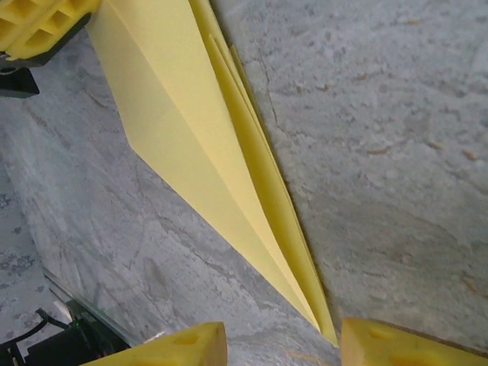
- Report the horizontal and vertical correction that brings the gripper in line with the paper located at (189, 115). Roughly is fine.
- Left 3 centimetres, up 5 centimetres.
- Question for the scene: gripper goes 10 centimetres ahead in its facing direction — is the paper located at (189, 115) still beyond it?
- No.
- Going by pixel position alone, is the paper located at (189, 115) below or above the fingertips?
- Above.
